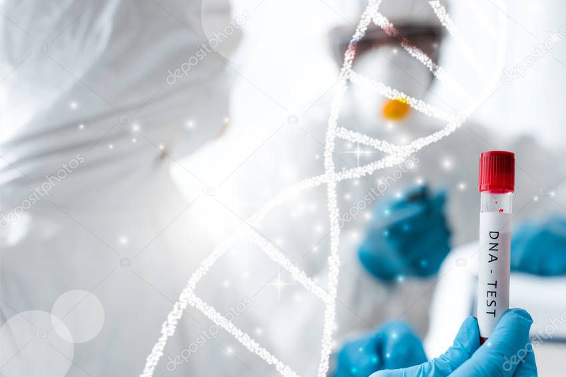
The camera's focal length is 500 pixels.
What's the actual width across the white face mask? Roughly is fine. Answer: 0.11 m
